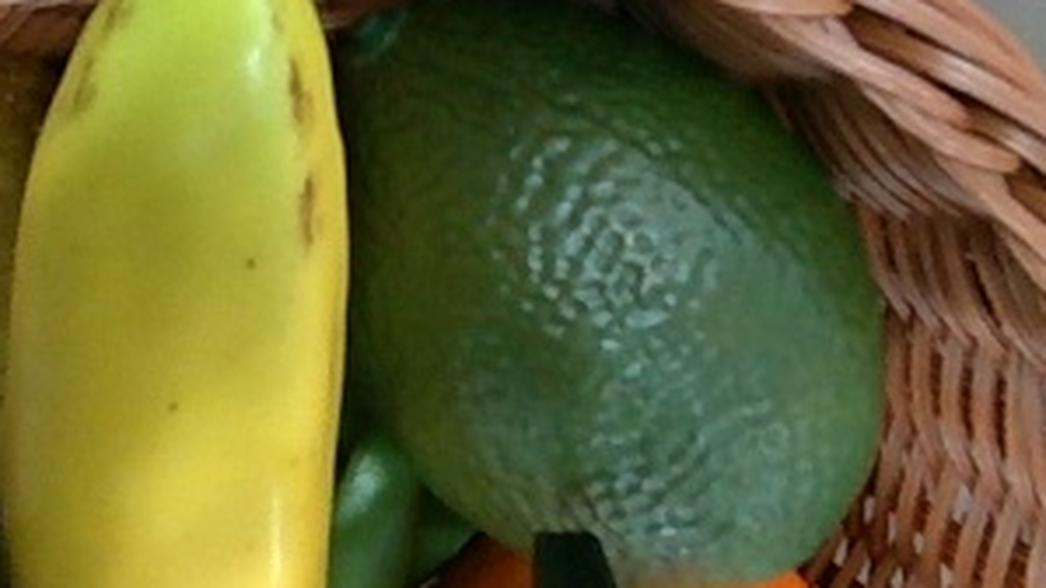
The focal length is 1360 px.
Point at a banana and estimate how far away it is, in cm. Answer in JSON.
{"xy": [173, 407], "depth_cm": 13.5}
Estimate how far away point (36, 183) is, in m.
0.139
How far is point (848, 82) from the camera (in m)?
0.151
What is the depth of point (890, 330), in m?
0.191
